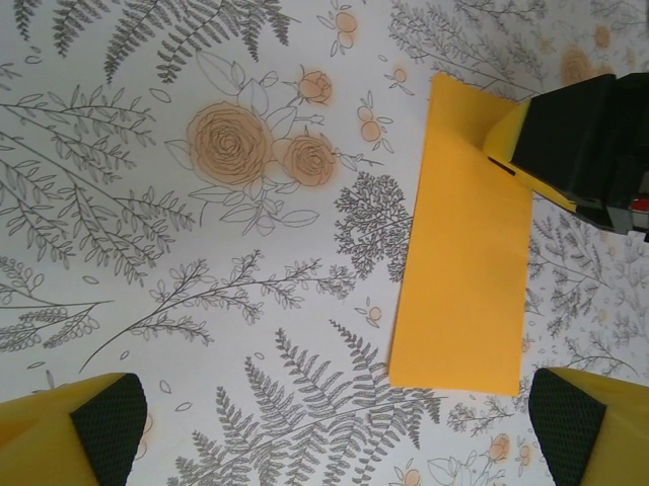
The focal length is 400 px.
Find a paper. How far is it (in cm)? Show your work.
Pixel: (458, 331)
Edges: (453, 388), (476, 89)
Size in the image = sqrt((476 - 453)^2 + (388 - 89)^2) = 300 px
Actual size ≈ 19.4 cm
Depth = focal length * actual size / size in the image = 400 * 19.4 / 300 = 25.9 cm
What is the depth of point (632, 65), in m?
0.35
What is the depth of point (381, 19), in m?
0.23
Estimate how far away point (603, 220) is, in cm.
21.7
